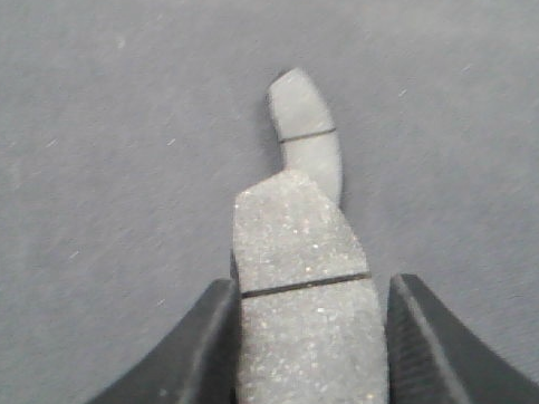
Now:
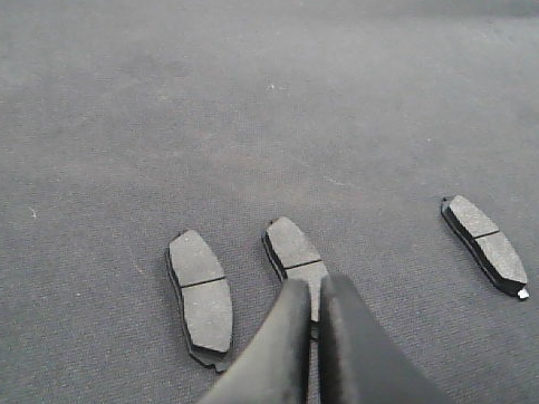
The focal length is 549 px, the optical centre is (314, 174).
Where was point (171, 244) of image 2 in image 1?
[271, 87]
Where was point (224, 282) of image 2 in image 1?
[333, 136]
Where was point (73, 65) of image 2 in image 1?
out of view
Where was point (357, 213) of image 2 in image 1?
[509, 45]
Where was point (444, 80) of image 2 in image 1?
out of view
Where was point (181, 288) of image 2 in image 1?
[282, 142]
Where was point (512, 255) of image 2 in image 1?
out of view
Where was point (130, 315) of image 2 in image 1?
[227, 168]
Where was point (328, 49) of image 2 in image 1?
out of view
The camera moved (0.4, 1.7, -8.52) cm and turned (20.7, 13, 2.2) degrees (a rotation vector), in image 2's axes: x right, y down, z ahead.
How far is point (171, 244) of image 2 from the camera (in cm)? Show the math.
Match in image 1: (271, 87)
Lens distortion: small
Corrected for the turn = (271, 87) rotated by (-20.7, -13, -2.2) degrees = (139, 293)
Disparity in y = 293 - 244 = 49 px
Pixels from centre = 293 - 174 = 119 px
Depth = (focal length * move down - pixels from centre * move ahead) / disparity = (549 * 1.7 - 119 * (-8.52)) / 49 = (933.3 - (-1013.88)) / 49 = 1947.18 / 49 = 39.7 cm
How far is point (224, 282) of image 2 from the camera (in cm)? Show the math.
Match in image 1: (333, 136)
Lens distortion: small
Corrected for the turn = (333, 136) rotated by (-20.7, -13, -2.2) degrees = (206, 343)
Disparity in y = 343 - 282 = 61 px
Pixels from centre = 343 - 174 = 169 px
Depth = (focal length * move down - pixels from centre * move ahead) / disparity = (549 * 1.7 - 169 * (-8.52)) / 61 = (933.3 - (-1439.88)) / 61 = 2373.18 / 61 = 38.9 cm
